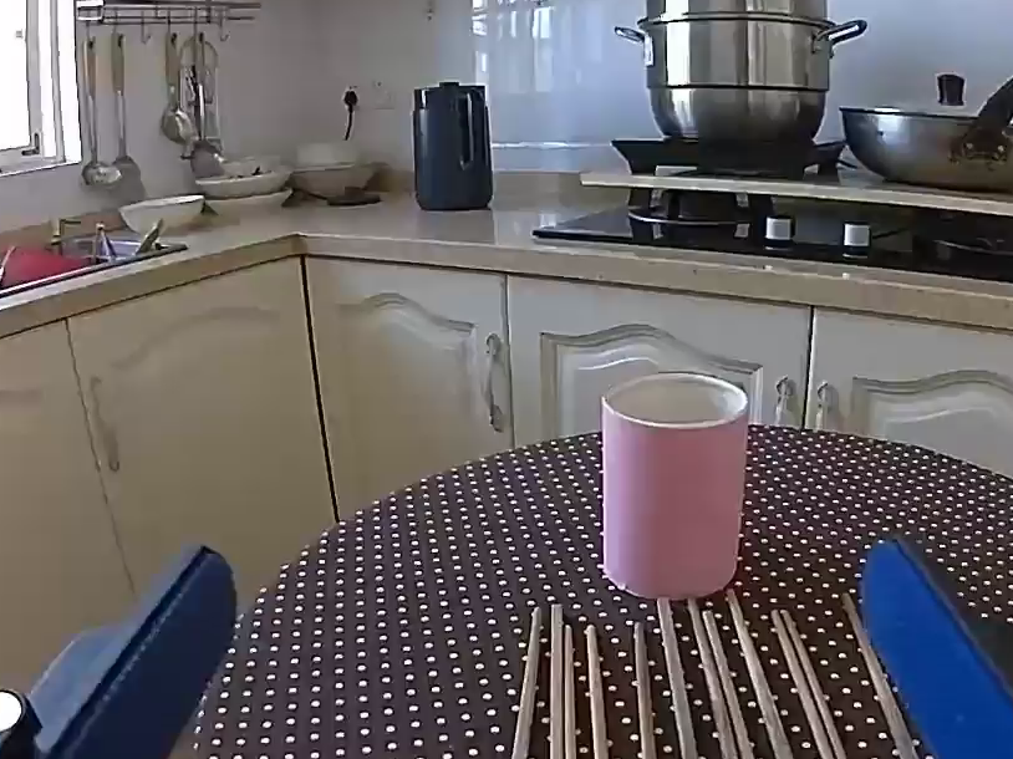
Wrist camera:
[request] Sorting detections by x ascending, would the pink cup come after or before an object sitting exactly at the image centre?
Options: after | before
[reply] after
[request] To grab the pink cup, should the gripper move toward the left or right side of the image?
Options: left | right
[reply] right
